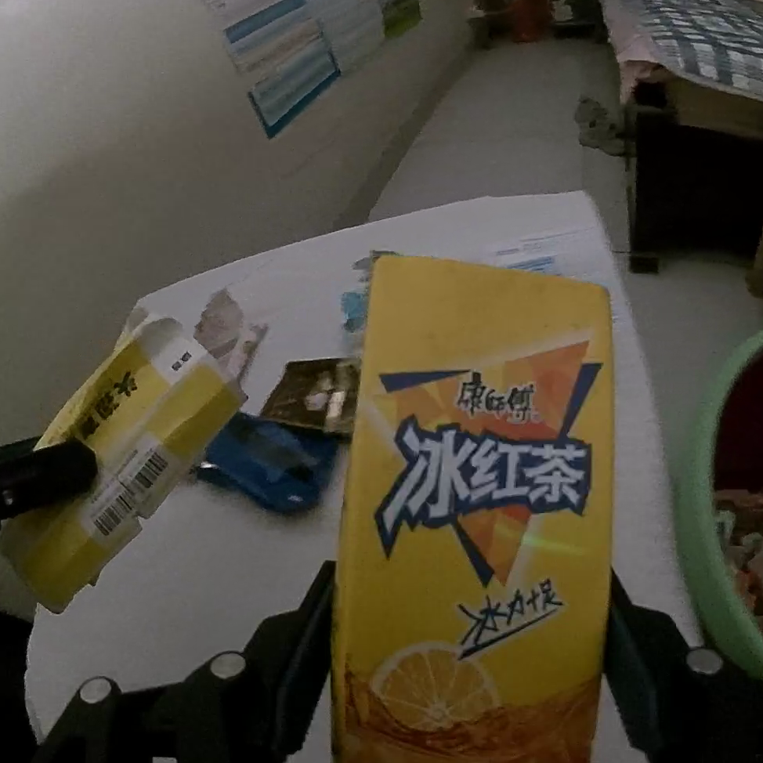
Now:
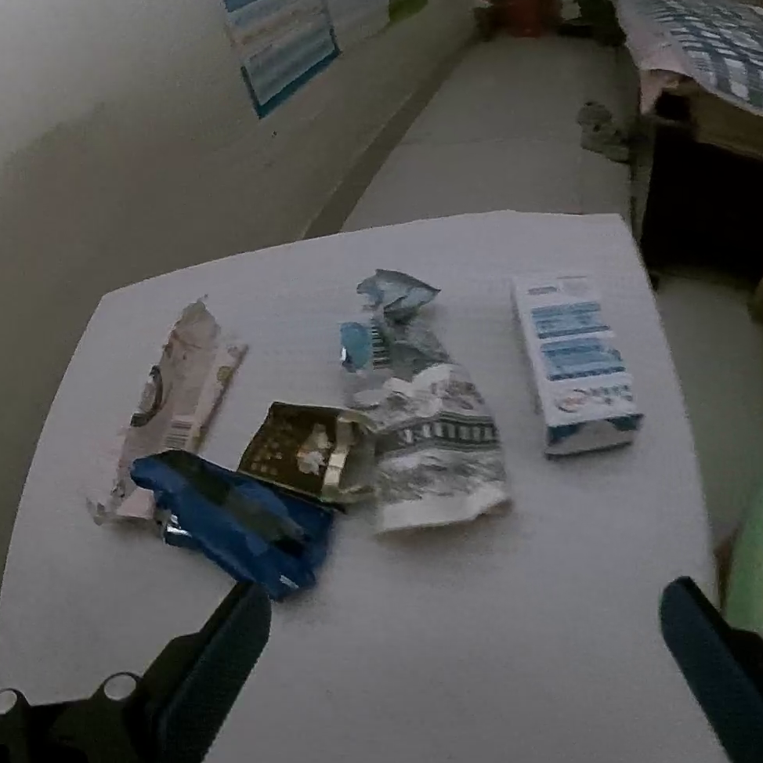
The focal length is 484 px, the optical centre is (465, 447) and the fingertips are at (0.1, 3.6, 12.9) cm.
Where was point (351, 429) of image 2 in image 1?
[348, 371]
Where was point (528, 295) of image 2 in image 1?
[494, 256]
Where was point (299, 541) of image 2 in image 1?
[308, 468]
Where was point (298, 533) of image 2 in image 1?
[308, 462]
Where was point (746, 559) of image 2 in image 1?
[689, 479]
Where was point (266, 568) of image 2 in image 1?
[280, 491]
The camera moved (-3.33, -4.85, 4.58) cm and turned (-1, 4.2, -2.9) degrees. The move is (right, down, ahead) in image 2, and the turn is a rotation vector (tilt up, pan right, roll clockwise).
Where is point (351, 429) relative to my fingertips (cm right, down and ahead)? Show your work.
In image 1: (348, 371)
Lens distortion: small
With the camera's turn undone = (348, 371) rotated by (1, -4.2, 2.9) degrees = (314, 354)
Shift in y = 354 - 429 = -75 px
Pixels from centre = 354 - 447 = -93 px
Depth = (focal length * move down - pixels from centre * move ahead) / shift = (484 * (-4.85) - (-93) * 4.58) / (-75) = (-2347.4 - (-425.94)) / (-75) = -1921.46 / (-75) = 25.6 cm
Right of the camera: about -6.2 cm
Down from the camera: about -1.0 cm
From the fingertips = (right, down, depth) - fingertips = (-6.2, -1.0, 25.6) - (0.1, 3.6, 12.9) = (-6.3, -4.6, 12.7) cm
Between the fingers? no
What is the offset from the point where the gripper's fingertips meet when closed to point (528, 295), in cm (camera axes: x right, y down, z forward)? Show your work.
In image 1: (494, 256)
Lens distortion: small
With the camera's turn undone = (494, 256) rotated by (1, -4.2, 2.9) degrees = (468, 247)
Shift in x = 468 - 528 = -60 px
Pixels from centre = 468 - 465 = 3 px
Depth = (focal length * move right - pixels from centre * move ahead) / shift = (484 * (-3.33) - 3 * 4.58) / (-60) = (-1611.72 - 13.74) / (-60) = -1625.46 / (-60) = 27.1 cm
Right of the camera: about 3.7 cm
Down from the camera: about -8.8 cm
From the fingertips = (right, down, depth) - fingertips = (3.7, -8.8, 27.1) - (0.1, 3.6, 12.9) = (3.6, -12.4, 14.2) cm
Between the fingers? no
